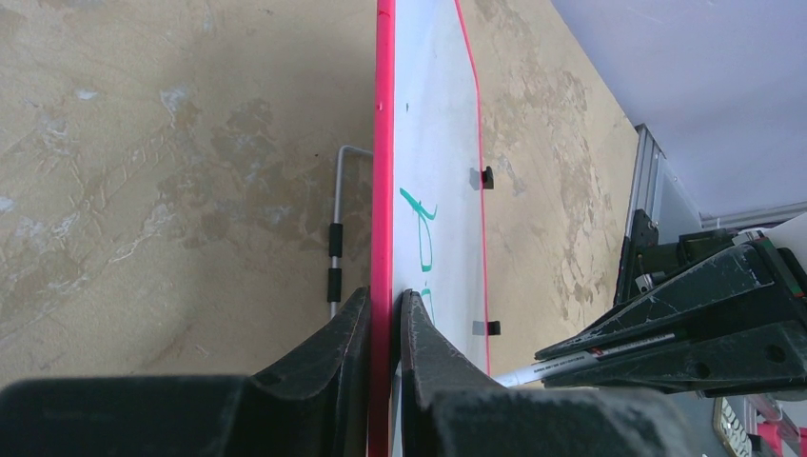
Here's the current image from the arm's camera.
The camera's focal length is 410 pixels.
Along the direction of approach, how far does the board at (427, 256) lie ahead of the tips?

around 3.4 cm

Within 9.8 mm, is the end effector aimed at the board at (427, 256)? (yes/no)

no

